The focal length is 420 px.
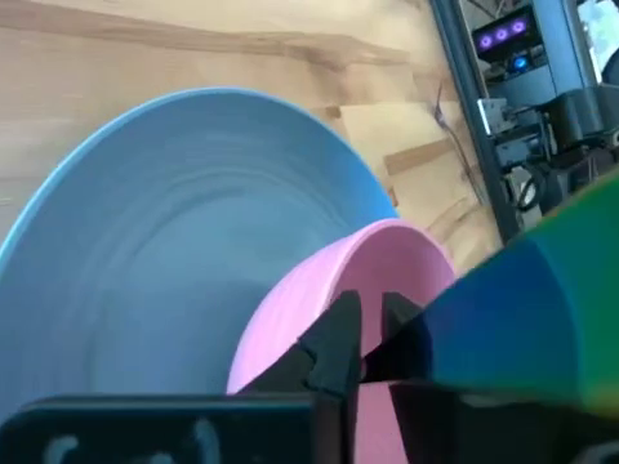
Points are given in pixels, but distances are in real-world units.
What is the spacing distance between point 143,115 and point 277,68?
17.0 cm

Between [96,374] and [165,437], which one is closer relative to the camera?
[165,437]

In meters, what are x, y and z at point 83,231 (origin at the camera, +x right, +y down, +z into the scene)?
(-0.086, 0.000, 0.164)

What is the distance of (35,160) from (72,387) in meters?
0.090

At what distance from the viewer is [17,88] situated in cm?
17.4

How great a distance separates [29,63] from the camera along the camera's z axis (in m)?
0.179

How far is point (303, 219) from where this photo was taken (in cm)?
26.7

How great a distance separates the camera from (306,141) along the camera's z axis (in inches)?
9.82

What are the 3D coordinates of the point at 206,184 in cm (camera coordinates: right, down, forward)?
(-5.3, -2.4, 22.1)

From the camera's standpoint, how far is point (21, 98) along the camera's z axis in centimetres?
17.4

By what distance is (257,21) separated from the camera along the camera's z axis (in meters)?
0.311

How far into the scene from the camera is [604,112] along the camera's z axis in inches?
18.48

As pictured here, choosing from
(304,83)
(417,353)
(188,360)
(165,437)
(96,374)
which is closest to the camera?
(165,437)

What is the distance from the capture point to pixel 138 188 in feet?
0.617

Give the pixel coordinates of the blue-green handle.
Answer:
(524, 309)

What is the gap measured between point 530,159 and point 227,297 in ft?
1.547

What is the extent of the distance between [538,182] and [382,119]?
0.777 feet

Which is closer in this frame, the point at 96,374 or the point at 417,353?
the point at 417,353
